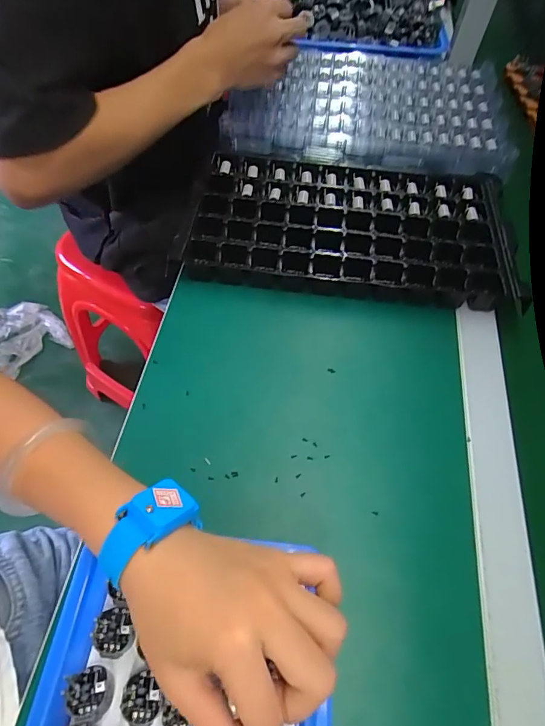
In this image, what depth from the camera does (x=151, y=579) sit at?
22.4 centimetres

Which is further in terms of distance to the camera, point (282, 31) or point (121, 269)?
point (121, 269)

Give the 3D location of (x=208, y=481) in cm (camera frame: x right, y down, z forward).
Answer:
(-5.3, 9.7, 36.0)

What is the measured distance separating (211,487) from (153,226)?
1.276 ft

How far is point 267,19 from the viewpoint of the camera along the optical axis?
44.7 centimetres

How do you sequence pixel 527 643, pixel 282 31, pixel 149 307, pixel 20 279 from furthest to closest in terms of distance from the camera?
pixel 20 279
pixel 149 307
pixel 282 31
pixel 527 643

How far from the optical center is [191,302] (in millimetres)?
457

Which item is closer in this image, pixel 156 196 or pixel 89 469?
pixel 89 469

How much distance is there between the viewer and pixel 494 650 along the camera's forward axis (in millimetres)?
302

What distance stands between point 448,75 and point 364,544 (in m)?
0.64

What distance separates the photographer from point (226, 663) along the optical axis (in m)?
0.19

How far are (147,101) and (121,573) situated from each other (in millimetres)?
453

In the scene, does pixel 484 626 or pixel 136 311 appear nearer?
pixel 484 626

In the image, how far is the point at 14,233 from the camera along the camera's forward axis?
4.533ft

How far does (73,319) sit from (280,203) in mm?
623

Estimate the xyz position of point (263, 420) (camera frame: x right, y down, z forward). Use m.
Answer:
(-0.008, 0.050, 0.388)

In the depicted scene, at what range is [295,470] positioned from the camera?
36.7cm

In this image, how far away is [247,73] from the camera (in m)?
0.49

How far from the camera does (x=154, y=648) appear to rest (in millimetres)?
212

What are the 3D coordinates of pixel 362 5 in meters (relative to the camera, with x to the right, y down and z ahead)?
(0.147, -0.583, 0.716)

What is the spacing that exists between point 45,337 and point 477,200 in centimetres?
113.7

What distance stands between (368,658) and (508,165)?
1.804 ft

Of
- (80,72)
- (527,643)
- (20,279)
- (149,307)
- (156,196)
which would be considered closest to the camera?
(527,643)
